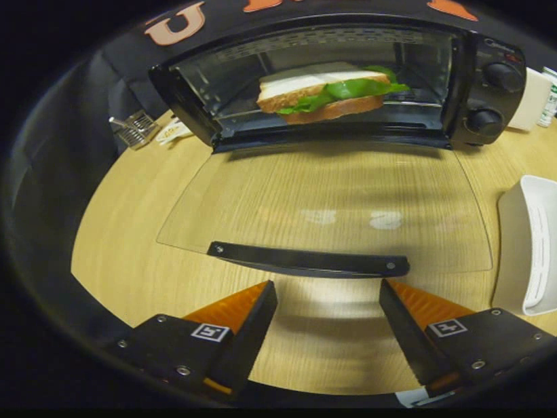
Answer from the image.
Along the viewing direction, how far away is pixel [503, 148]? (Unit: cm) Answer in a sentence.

The distance from the camera to pixel [503, 148] is 14.8 cm.

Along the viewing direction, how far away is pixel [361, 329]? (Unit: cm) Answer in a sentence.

The distance from the camera to pixel [361, 329] is 14.0 cm.

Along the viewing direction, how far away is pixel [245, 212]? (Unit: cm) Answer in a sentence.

The distance from the camera to pixel [245, 212] is 23.4 cm.

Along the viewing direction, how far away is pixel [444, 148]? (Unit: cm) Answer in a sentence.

The distance from the camera to pixel [444, 148] is 16.2 cm.

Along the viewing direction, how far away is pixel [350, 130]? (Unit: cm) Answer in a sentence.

The distance from the camera to pixel [350, 130] is 21.1 cm.

